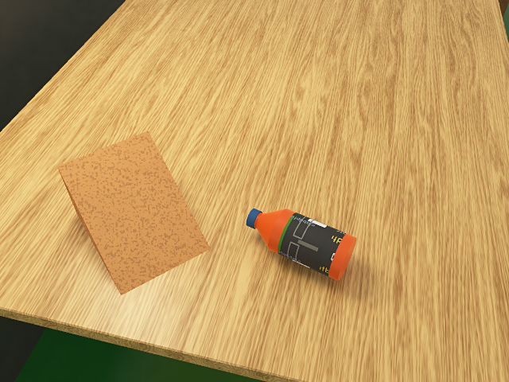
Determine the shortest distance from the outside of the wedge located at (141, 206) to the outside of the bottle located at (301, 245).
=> 6.8 cm
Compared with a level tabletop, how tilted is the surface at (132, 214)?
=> 30 degrees
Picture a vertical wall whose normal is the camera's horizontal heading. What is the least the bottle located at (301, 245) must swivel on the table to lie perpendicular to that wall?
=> 61 degrees
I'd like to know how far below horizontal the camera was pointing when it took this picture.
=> 47 degrees
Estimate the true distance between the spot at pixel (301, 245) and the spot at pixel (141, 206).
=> 25.5 cm
